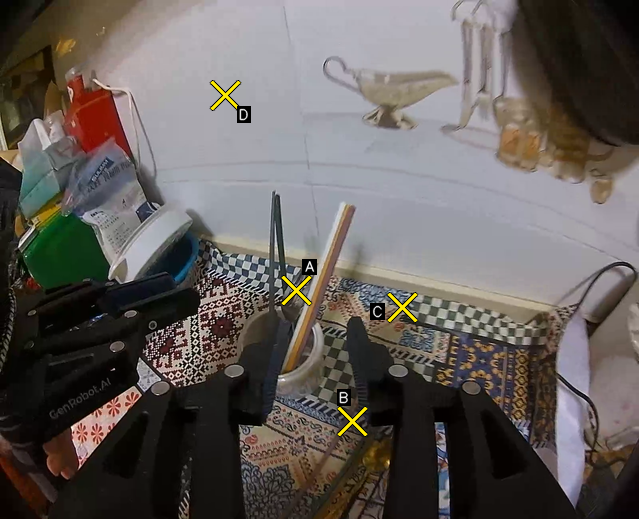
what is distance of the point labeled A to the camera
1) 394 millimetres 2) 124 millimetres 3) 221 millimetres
1)
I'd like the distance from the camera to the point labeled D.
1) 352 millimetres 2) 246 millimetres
2)
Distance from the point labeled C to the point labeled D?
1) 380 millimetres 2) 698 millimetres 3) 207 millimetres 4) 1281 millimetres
1)
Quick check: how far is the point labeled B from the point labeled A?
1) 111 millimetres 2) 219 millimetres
2)
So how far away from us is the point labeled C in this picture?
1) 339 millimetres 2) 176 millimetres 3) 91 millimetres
1)
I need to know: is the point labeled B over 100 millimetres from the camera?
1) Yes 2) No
1)
